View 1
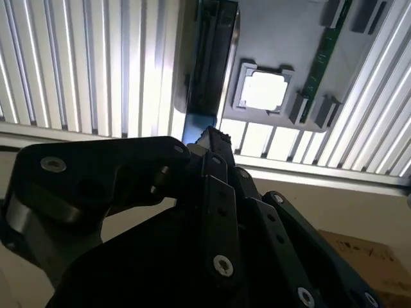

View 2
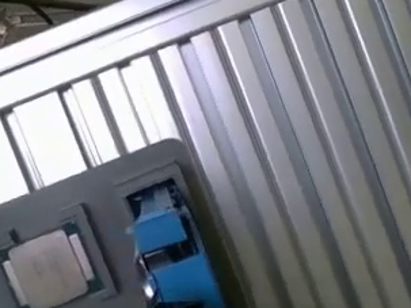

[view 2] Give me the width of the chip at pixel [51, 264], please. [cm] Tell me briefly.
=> Approximately 4.9 cm.
